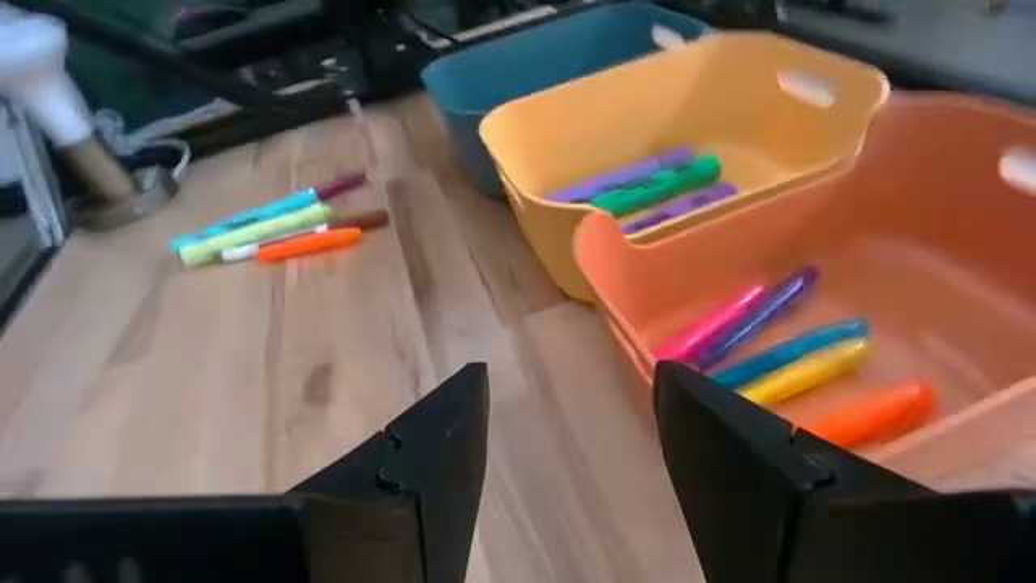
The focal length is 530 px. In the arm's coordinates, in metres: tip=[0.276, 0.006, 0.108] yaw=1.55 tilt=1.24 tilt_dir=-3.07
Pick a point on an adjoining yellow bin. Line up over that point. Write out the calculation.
Adjoining yellow bin: pixel (747, 96)
Going straight down, the gripper lands: below the image
Gap right in the image ~ 0.130 m
Gap up in the image ~ 0.294 m
Image right, in the arm's axes = (cos(yaw), sin(yaw)) = (cos(1.55), sin(1.55)) = (0.021, 1.000)
Image up, in the arm's axes = (-sin(yaw), cos(yaw)) = (-1.000, 0.021)
Move = gap right * image right + gap up * image up = 0.130 * (0.021, 1.000) + 0.294 * (-1.000, 0.021) = (-0.291, 0.136) m
Goal = tip + move = (0.276, 0.006) + (-0.291, 0.136) = (-0.015, 0.142) m
Length of the move = sqrt((-0.291)**2 + 0.136**2) = 0.321 m
Lined up before the move (within 0.02 m)? 0.321 >= 0.02, so no
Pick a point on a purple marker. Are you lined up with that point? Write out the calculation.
Purple marker: pixel (609, 180)
Going straight down, the gripper lands: below the image
Gap right in the image ~ 0.026 m
Gap up in the image ~ 0.259 m
Image right, in the arm's axes = (cos(yaw), sin(yaw)) = (cos(1.55), sin(1.55)) = (0.021, 1.000)
Image up, in the arm's axes = (-sin(yaw), cos(yaw)) = (-1.000, 0.021)
Move = gap right * image right + gap up * image up = 0.026 * (0.021, 1.000) + 0.259 * (-1.000, 0.021) = (-0.258, 0.031) m
Goal = tip + move = (0.276, 0.006) + (-0.258, 0.031) = (0.018, 0.037) m
Length of the move = sqrt((-0.258)**2 + 0.031**2) = 0.260 m
Lined up (within 0.02 m)? 0.260 >= 0.02, so no
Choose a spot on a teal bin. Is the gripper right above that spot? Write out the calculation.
Teal bin: pixel (588, 41)
Going straight down, the gripper lands: below the image
Gap right in the image ~ 0.034 m
Gap up in the image ~ 0.406 m
Image right, in the arm's axes = (cos(yaw), sin(yaw)) = (cos(1.55), sin(1.55)) = (0.021, 1.000)
Image up, in the arm's axes = (-sin(yaw), cos(yaw)) = (-1.000, 0.021)
Move = gap right * image right + gap up * image up = 0.034 * (0.021, 1.000) + 0.406 * (-1.000, 0.021) = (-0.405, 0.043) m
Goal = tip + move = (0.276, 0.006) + (-0.405, 0.043) = (-0.129, 0.049) m
Length of the move = sqrt((-0.405)**2 + 0.043**2) = 0.407 m
Lined up (within 0.02 m)? 0.407 >= 0.02, so no
